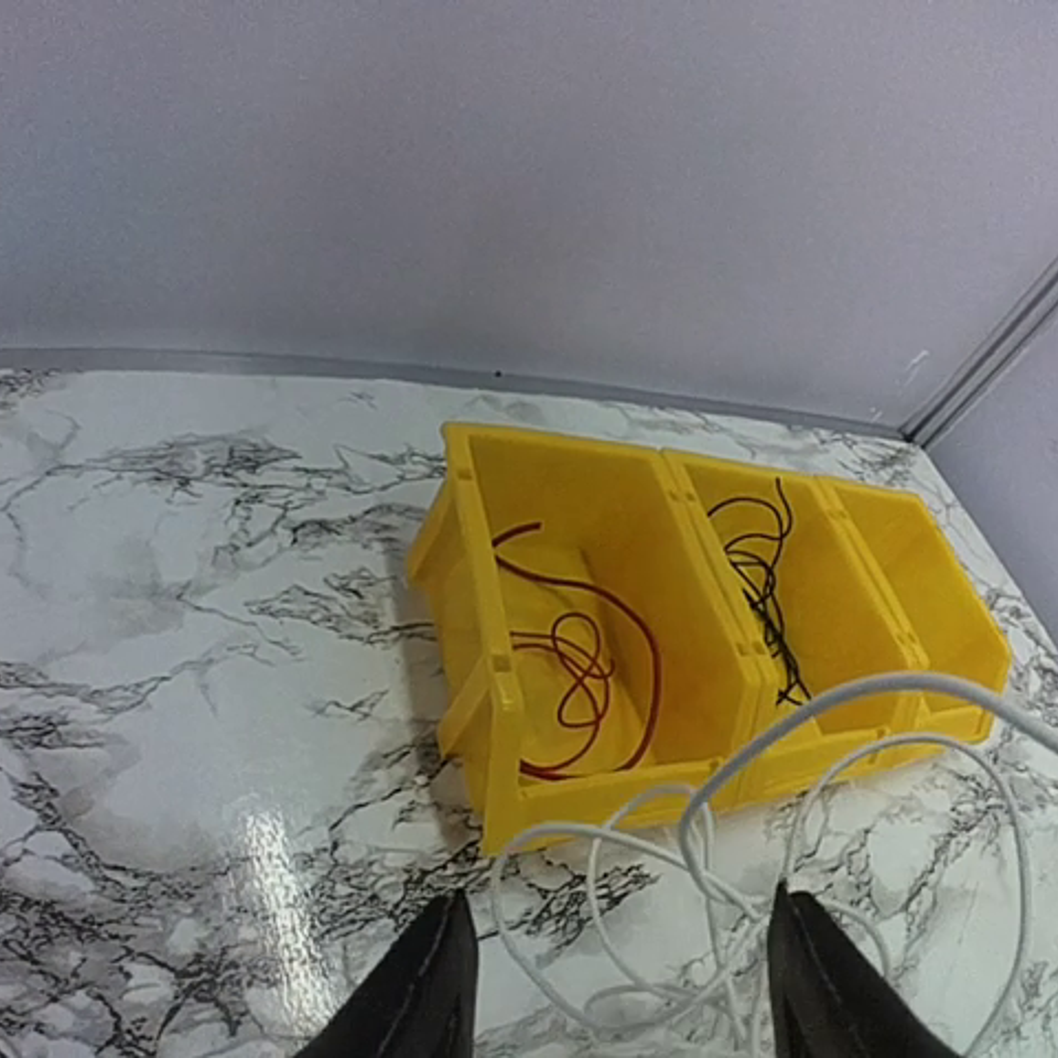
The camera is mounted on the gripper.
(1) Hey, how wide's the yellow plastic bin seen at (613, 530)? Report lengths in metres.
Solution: 0.126 m
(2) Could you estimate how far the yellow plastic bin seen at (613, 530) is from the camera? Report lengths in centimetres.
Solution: 38.8 cm
